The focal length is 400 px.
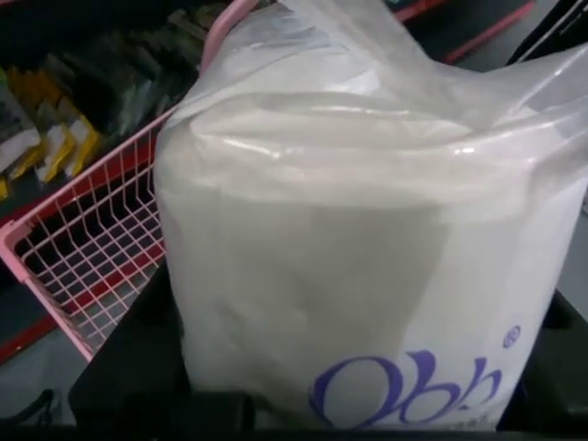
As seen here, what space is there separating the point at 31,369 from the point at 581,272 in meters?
1.923

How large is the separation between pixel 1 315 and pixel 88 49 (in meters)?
0.707

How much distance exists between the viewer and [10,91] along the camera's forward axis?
0.782 meters

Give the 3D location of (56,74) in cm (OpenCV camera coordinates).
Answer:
(-48.9, -30.2, 83.4)

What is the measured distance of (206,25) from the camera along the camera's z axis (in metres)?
0.973

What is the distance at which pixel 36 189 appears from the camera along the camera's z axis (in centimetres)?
77.1

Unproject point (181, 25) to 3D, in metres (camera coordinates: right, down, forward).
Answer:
(-0.268, -0.468, 0.962)

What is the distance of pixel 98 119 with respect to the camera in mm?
815

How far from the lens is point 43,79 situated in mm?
815

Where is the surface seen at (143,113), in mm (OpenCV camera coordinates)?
(-315, -225, 846)

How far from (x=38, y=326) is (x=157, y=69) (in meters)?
0.737

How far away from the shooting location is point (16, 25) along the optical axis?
78.7cm

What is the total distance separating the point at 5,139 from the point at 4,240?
0.311 m

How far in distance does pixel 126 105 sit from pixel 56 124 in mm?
132

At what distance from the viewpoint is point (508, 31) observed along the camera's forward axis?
220.0 centimetres

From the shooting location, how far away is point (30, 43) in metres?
0.823

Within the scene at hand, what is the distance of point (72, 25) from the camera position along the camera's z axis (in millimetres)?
854
